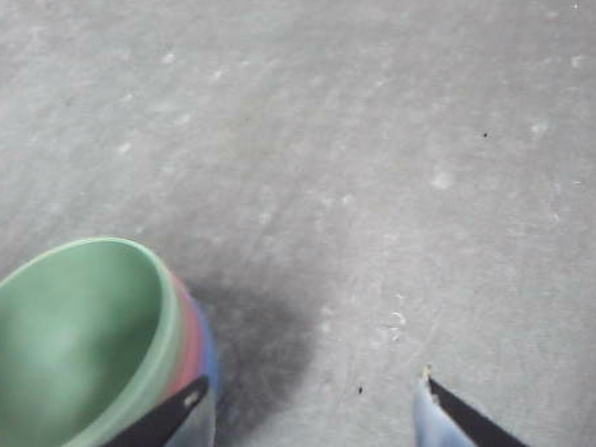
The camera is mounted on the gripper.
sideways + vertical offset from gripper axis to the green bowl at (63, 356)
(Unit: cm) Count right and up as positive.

(-16.2, -11.7)

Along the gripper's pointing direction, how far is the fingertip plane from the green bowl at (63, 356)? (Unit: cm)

22.8

